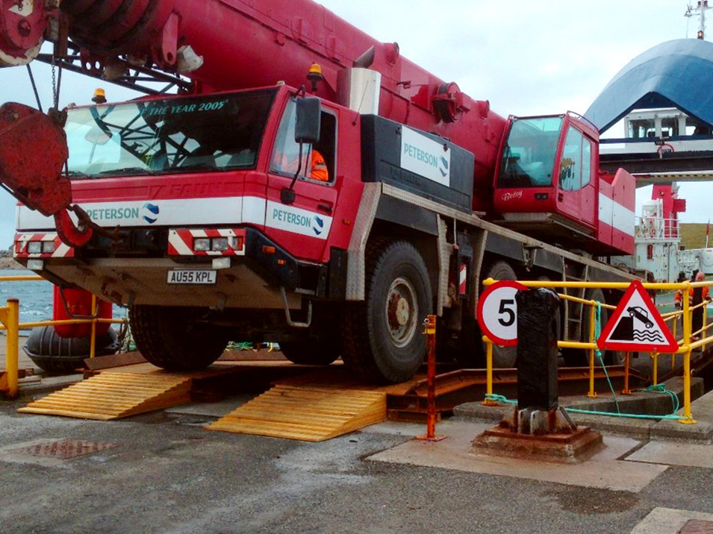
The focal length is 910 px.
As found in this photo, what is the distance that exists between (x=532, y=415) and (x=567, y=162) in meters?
5.72

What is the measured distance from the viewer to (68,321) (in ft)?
34.5

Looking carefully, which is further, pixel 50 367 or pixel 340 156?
pixel 50 367

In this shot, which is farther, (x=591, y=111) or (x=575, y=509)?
(x=591, y=111)

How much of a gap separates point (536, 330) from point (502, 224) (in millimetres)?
5018

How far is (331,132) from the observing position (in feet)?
25.9

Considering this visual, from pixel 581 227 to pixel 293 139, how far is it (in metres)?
6.06

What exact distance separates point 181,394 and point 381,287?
2302 mm

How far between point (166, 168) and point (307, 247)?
135 cm

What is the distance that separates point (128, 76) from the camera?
7437 mm

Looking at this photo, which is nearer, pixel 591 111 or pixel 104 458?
pixel 104 458

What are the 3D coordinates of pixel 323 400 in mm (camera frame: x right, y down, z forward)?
(-285, 1163, 8017)

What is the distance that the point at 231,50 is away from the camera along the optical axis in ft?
24.9

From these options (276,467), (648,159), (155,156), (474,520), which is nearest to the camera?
(474,520)

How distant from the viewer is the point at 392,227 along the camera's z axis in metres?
8.74

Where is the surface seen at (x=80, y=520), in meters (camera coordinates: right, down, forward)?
(-1.50, 1.37, 5.05)

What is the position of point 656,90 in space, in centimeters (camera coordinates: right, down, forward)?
(677, -398, 2039)

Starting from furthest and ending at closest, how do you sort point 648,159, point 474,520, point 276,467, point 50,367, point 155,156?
point 648,159 → point 50,367 → point 155,156 → point 276,467 → point 474,520

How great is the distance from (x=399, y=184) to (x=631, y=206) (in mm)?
7646

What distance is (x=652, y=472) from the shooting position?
5.94 metres

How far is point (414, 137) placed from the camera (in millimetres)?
8884

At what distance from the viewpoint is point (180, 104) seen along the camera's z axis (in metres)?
7.78

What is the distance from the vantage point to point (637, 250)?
85.6ft
